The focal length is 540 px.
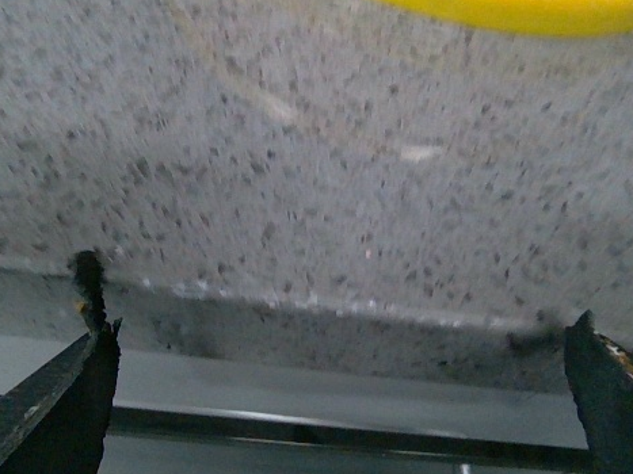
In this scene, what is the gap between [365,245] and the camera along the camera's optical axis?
11.1 centimetres

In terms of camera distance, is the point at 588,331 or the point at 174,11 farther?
the point at 174,11

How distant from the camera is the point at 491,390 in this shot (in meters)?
0.127

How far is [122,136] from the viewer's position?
0.370 feet

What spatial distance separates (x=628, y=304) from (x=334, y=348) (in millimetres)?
63

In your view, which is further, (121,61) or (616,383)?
(121,61)

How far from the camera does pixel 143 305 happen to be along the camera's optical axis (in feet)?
0.337

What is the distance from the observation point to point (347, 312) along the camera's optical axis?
0.339 feet

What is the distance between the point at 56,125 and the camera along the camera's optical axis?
0.363ft

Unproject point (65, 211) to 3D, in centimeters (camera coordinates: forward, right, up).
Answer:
(10.2, -4.9, 0.5)

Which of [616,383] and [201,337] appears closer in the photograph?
[616,383]

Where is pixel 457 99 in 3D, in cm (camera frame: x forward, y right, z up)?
(13.9, 3.6, 3.5)

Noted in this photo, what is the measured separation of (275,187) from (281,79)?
1.27 inches

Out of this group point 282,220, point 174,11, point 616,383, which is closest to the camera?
point 616,383

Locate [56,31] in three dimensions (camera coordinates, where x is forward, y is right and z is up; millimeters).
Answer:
(123, -61, 48)

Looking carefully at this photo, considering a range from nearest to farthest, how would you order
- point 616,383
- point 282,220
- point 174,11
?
point 616,383, point 282,220, point 174,11

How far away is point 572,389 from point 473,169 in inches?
2.04

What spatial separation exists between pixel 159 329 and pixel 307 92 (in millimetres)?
65

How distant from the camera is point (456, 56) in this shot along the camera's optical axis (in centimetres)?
14.9

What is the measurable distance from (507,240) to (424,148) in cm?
2.8

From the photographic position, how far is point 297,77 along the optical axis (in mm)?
132

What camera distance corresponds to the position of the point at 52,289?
0.099 meters

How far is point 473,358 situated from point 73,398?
7.8 centimetres
